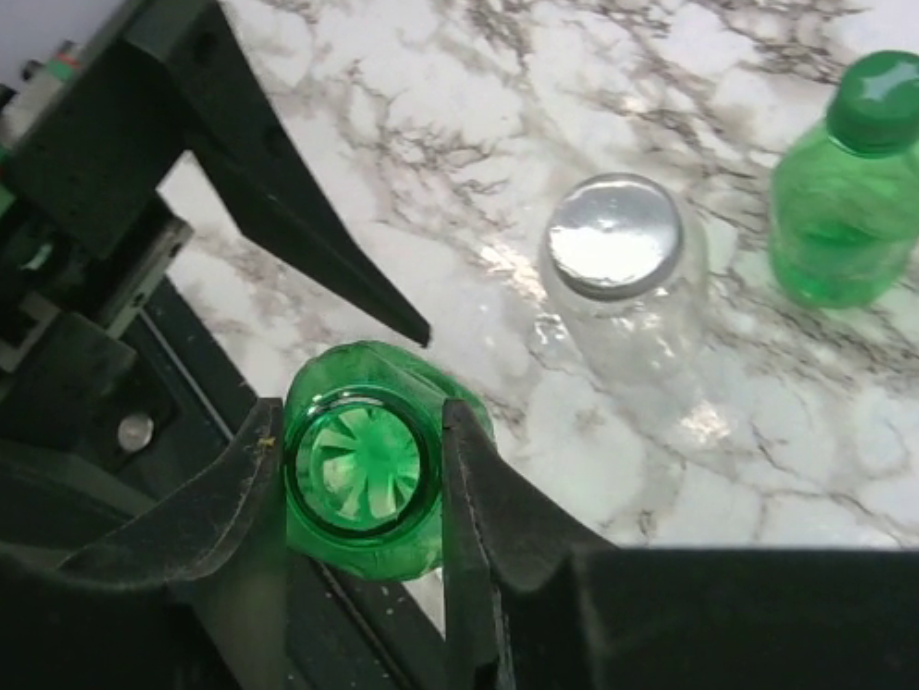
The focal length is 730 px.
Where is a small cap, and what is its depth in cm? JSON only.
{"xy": [881, 111], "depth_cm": 23.6}
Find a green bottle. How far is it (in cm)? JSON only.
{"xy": [855, 187], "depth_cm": 26.6}
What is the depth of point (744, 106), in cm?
42.0
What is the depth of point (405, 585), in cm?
41.5
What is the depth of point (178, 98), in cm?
17.2
